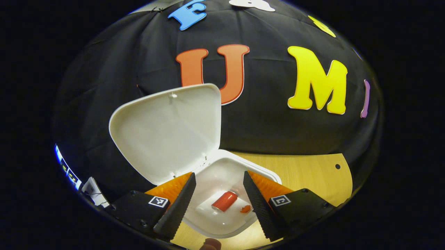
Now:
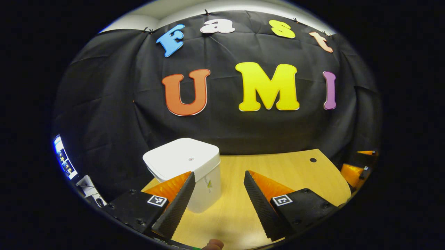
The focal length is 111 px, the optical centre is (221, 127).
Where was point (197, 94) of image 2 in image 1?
[230, 77]
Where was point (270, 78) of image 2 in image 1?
[326, 73]
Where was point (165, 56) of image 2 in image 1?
[181, 29]
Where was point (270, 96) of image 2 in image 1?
[323, 94]
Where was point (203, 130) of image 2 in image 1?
[235, 127]
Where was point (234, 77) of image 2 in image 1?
[284, 61]
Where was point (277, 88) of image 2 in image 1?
[331, 86]
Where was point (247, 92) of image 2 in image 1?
[301, 84]
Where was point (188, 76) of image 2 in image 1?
[217, 52]
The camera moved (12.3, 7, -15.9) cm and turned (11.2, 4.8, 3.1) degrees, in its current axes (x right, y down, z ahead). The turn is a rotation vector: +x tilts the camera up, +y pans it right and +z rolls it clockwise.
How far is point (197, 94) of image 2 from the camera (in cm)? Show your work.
Same point in image 1: (230, 77)
Lens distortion: too large to triangulate
Depth ≈ 57.1 cm
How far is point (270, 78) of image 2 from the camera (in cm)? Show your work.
Same point in image 1: (326, 73)
Lens distortion: too large to triangulate
Depth ≈ 47.2 cm
